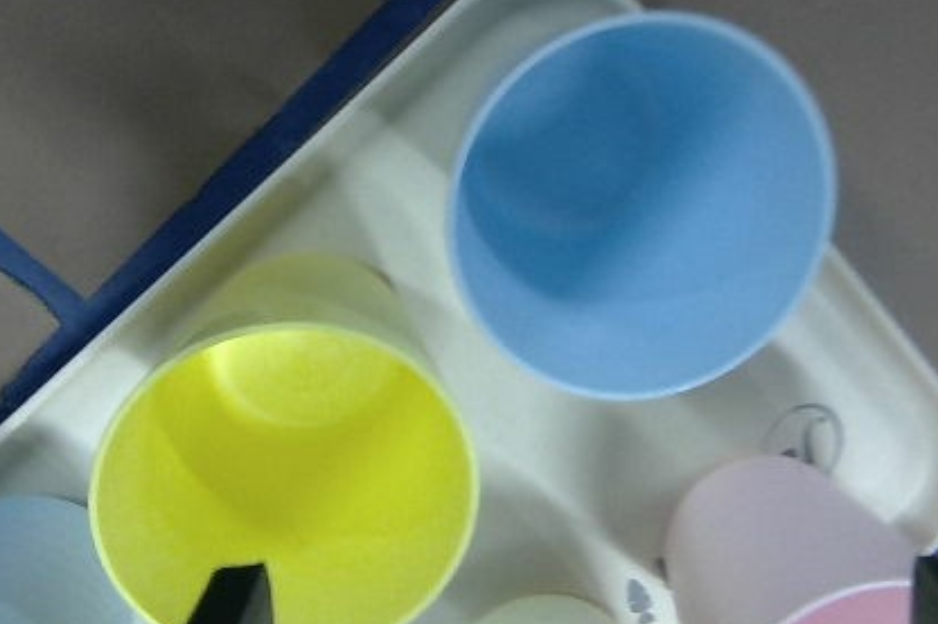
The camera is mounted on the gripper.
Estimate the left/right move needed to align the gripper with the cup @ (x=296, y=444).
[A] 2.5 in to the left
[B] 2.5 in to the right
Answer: A
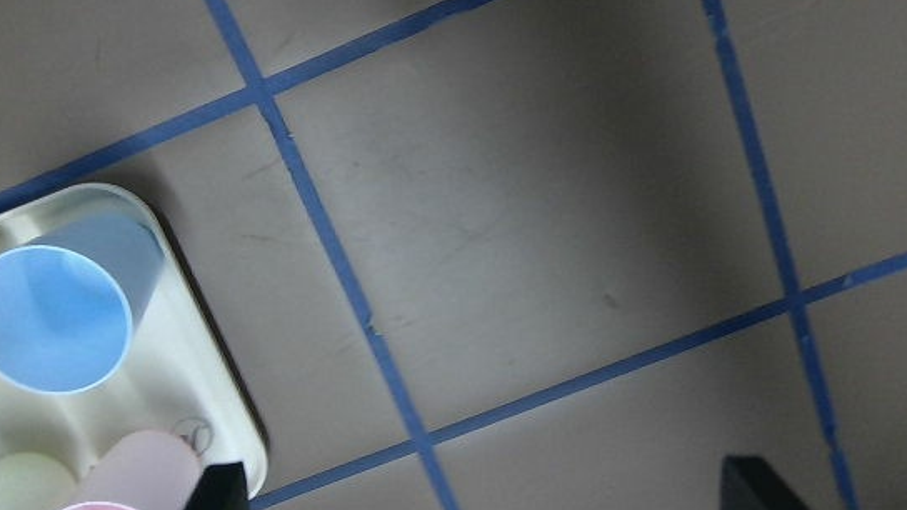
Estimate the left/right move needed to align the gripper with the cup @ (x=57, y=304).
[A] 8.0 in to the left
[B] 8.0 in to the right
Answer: A
